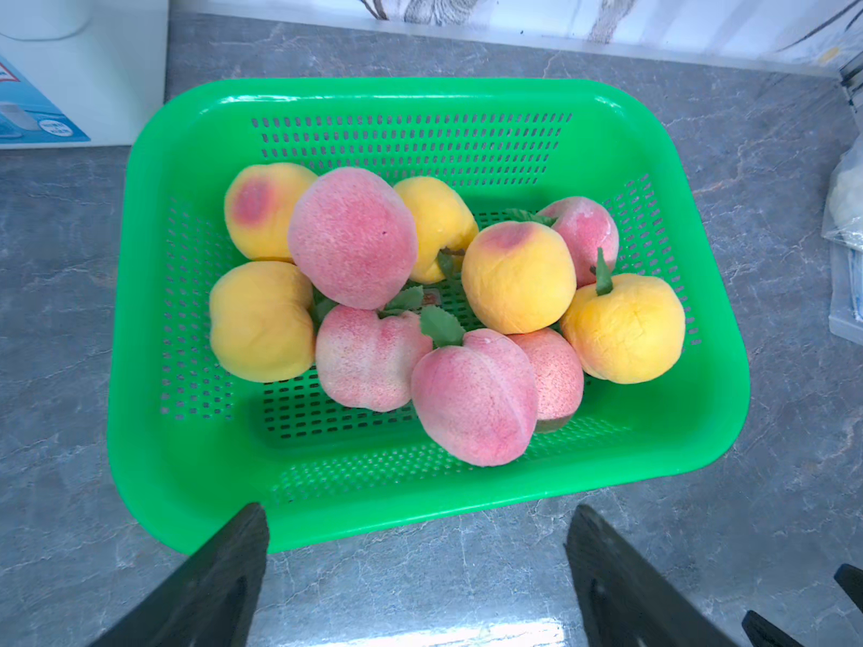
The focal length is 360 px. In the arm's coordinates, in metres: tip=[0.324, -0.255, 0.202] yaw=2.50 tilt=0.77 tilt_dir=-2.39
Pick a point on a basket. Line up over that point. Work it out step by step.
Basket: at (447, 92)
Where the gripper would land: (378, 475)
Gap right in the image ≈ 0.044 m
Gap up in the image ≈ 0.244 m
Image right, in the arm's axes = (cos(yaw), sin(yaw)) = (cos(2.50), sin(2.50)) = (-0.801, 0.598)
Image up, in the arm's axes = (-sin(yaw), cos(yaw)) = (-0.598, -0.801)
Move = gap right * image right + gap up * image up = 0.044 * (-0.801, 0.598) + 0.244 * (-0.598, -0.801) = (-0.181, -0.169) m
New position = tip + move = (0.324, -0.255) + (-0.181, -0.169) = (0.143, -0.424) m
Distance to move = sqrt((-0.181)^2 + (-0.169)^2) = 0.248 m
Already lined up (within 0.02 m)? 0.248 >= 0.02, so no
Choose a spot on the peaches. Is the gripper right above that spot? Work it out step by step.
Peaches: at (520, 276)
Where the gripper would land: (378, 475)
Gap right in the image ≈ 0.087 m
Gap up in the image ≈ 0.111 m
Image right, in the arm's axes = (cos(yaw), sin(yaw)) = (cos(2.50), sin(2.50)) = (-0.801, 0.598)
Image up, in the arm's axes = (-sin(yaw), cos(yaw)) = (-0.598, -0.801)
Move = gap right * image right + gap up * image up = 0.087 * (-0.801, 0.598) + 0.111 * (-0.598, -0.801) = (-0.136, -0.037) m
New position = tip + move = (0.324, -0.255) + (-0.136, -0.037) = (0.188, -0.292) m
Distance to move = sqrt((-0.136)^2 + (-0.037)^2) = 0.141 m
Lined up (within 0.02 m)? 0.141 >= 0.02, so no
